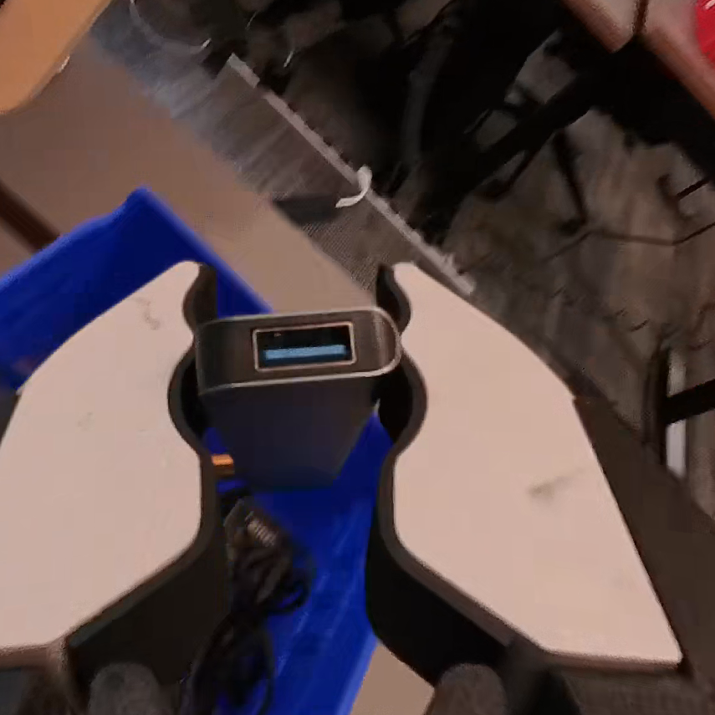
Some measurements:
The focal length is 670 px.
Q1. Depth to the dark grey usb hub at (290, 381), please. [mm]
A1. Approx. 106 mm.

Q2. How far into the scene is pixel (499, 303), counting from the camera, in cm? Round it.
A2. Approx. 199 cm.

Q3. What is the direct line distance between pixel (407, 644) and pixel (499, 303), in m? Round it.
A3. Approx. 1.96 m.

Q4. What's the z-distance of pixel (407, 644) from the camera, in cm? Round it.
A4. Approx. 8 cm.

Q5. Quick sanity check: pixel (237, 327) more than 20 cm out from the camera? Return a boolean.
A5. False

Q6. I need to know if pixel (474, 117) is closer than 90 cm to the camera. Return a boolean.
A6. False

